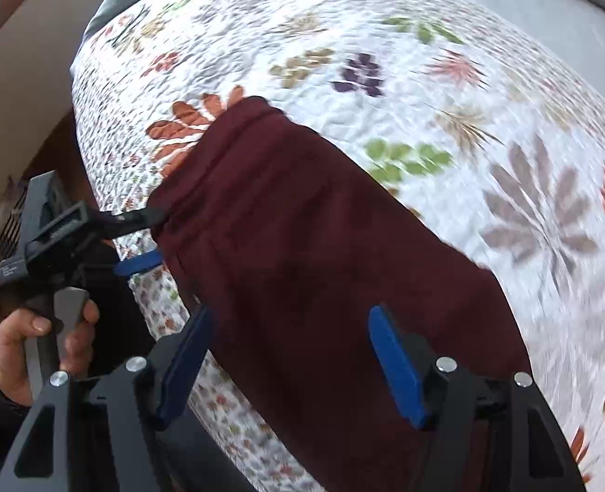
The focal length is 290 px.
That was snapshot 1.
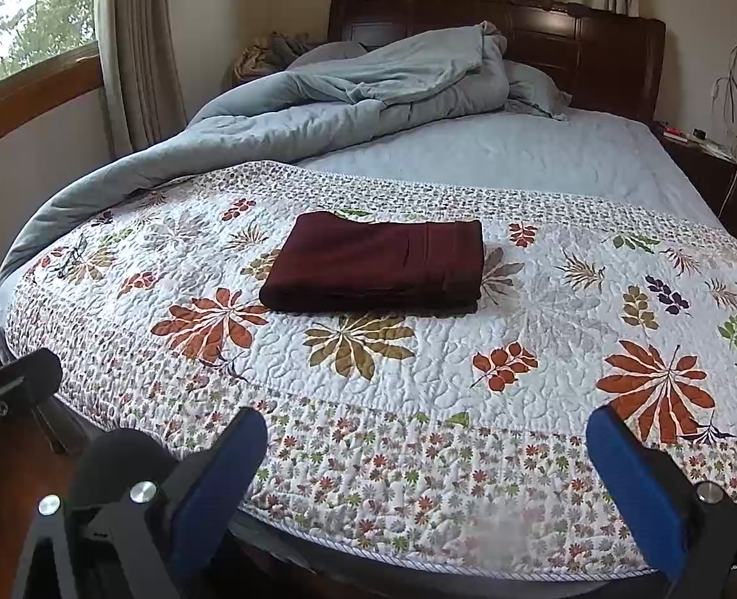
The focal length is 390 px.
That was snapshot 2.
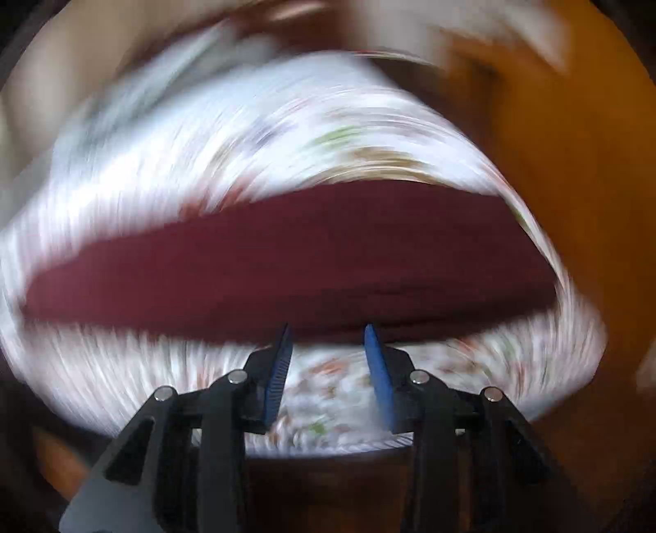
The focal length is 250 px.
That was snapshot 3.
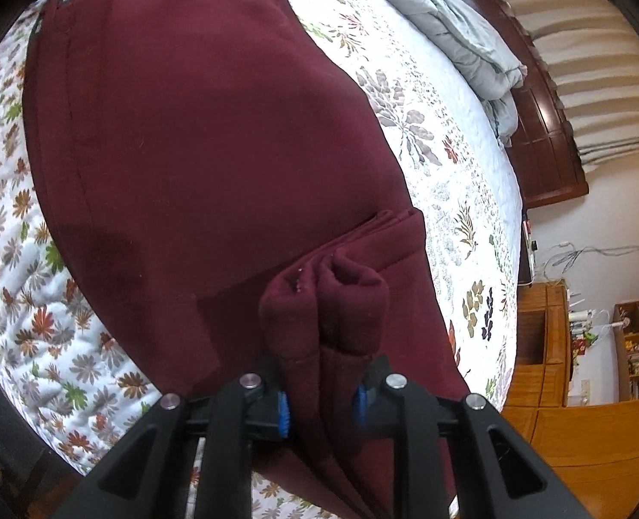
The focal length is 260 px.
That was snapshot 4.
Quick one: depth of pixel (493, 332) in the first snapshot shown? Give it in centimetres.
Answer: 20 centimetres.
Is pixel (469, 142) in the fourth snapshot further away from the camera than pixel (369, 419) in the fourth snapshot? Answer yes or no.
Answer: Yes.
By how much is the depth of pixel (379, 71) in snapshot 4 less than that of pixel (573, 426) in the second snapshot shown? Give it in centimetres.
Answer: 13 centimetres.
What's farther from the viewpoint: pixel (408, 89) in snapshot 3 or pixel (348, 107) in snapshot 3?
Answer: Pixel (408, 89) in snapshot 3.
